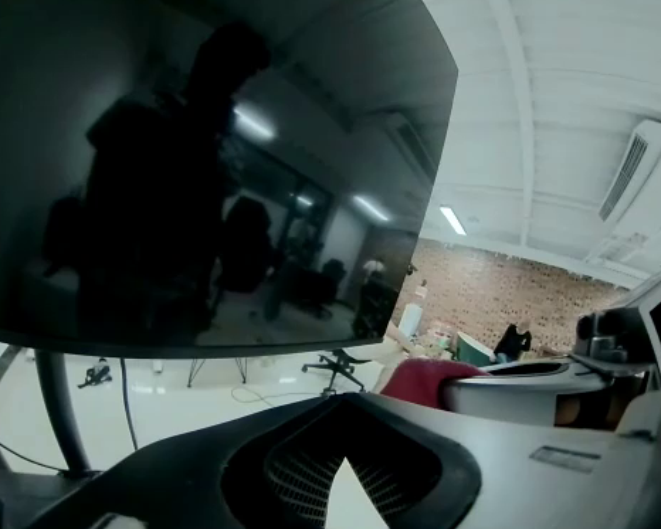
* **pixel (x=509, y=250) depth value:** 3.46 m.
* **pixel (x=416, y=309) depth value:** 4.12 m.
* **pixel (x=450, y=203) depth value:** 3.37 m.
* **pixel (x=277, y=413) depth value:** 0.08 m.
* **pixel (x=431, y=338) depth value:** 3.70 m.
